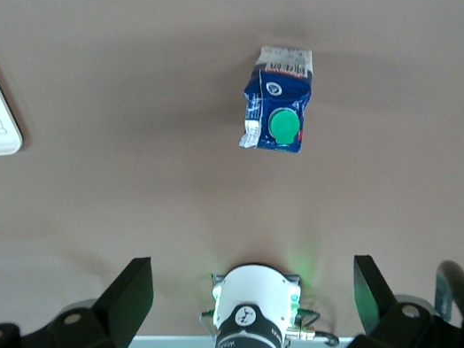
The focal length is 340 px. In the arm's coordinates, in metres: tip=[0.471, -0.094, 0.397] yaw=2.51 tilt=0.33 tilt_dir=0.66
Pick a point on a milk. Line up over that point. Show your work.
Milk: at (278, 99)
Spot straight below the gripper: (280, 112)
Offset right in the picture ≈ -0.002 m
Offset up in the picture ≈ 0.012 m
Picture right, in the arm's axes = (cos(yaw), sin(yaw)) = (cos(2.51), sin(2.51)) = (-0.807, 0.590)
Picture up, in the arm's axes = (-sin(yaw), cos(yaw)) = (-0.590, -0.807)
Move = offset right × picture right + offset up × picture up = -0.002 × (-0.807, 0.590) + 0.012 × (-0.590, -0.807) = (-0.005, -0.011) m
New position = tip + move = (0.471, -0.094) + (-0.005, -0.011) = (0.466, -0.105) m
Distance to move = √((-0.005)² + (-0.011)²) = 0.012 m
Lined up before the move (within 0.02 m)? 0.012 < 0.02, so yes
